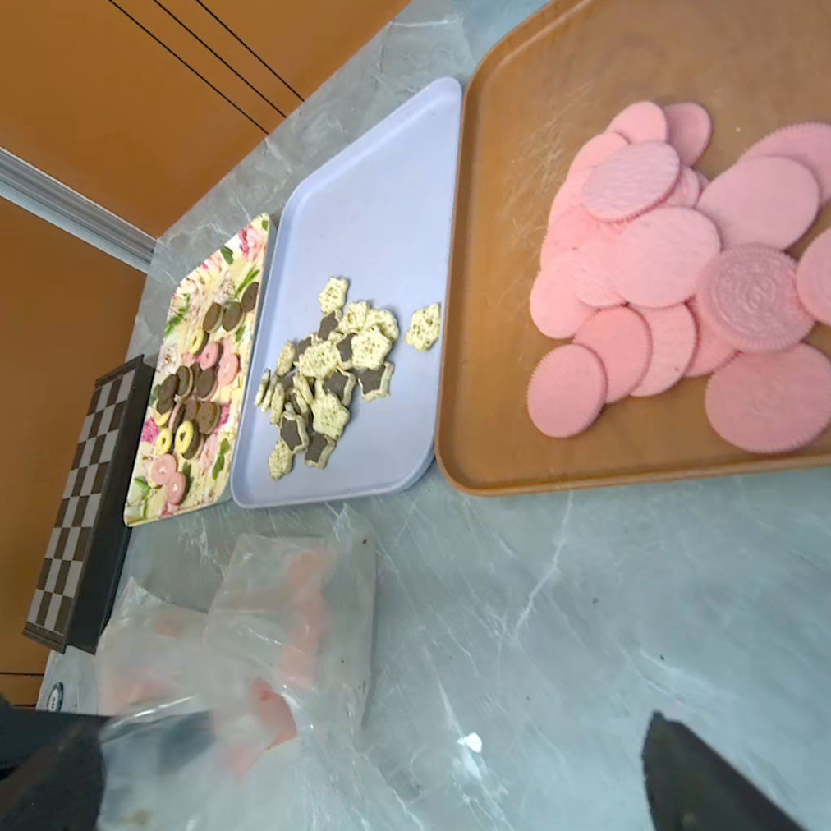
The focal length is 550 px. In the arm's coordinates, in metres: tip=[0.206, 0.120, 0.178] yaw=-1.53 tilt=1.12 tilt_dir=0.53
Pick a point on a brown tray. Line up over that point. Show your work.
Brown tray: at (782, 40)
Going straight down, the gripper lands at: (697, 741)
Gap right in the image ~ 0.100 m
Gap up in the image ~ 0.271 m
Image right, in the arm's axes = (cos(yaw), sin(yaw)) = (cos(-1.53), sin(-1.53)) = (0.041, -0.999)
Image up, in the arm's axes = (-sin(yaw), cos(yaw)) = (0.999, 0.041)
Move = gap right * image right + gap up * image up = 0.100 * (0.041, -0.999) + 0.271 * (0.999, 0.041) = (0.275, -0.089) m
Goal = tip + move = (0.206, 0.120) + (0.275, -0.089) = (0.481, 0.031) m
Length of the move = sqrt(0.275**2 + (-0.089)**2) = 0.289 m
Already lined up (within 0.02 m)? 0.289 >= 0.02, so no
